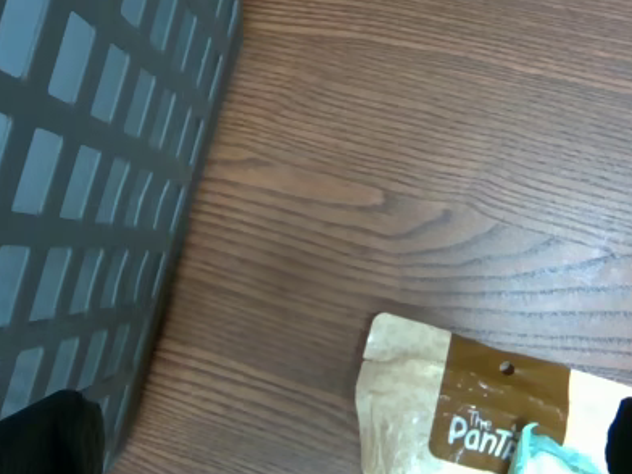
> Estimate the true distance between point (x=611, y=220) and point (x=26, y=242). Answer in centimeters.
27.9 centimetres
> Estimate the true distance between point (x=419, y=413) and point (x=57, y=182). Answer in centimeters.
19.6 centimetres
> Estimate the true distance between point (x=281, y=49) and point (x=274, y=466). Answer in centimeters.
25.1 centimetres
